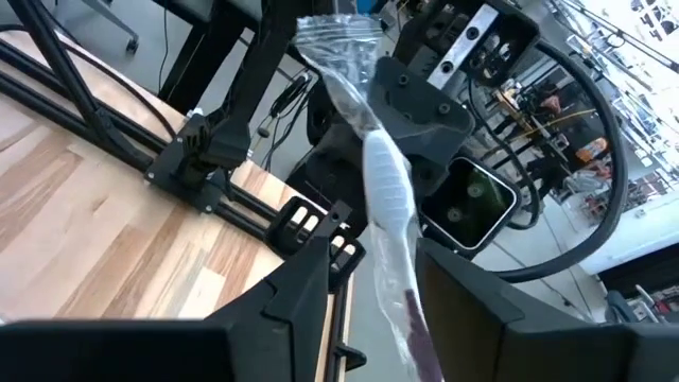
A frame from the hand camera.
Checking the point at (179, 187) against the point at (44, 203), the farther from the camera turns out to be the point at (179, 187).
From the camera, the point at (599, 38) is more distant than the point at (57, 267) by 448.8 cm.
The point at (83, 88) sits 50.0 cm from the camera.
